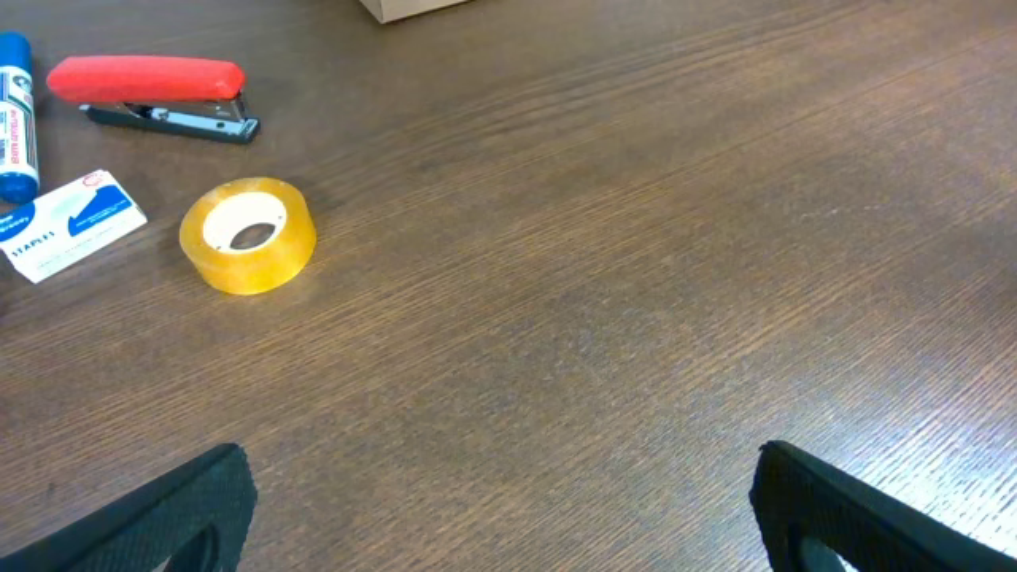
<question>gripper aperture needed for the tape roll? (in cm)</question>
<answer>5.2 cm</answer>
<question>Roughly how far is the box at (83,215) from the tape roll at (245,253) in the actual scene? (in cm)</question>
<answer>8.3 cm</answer>
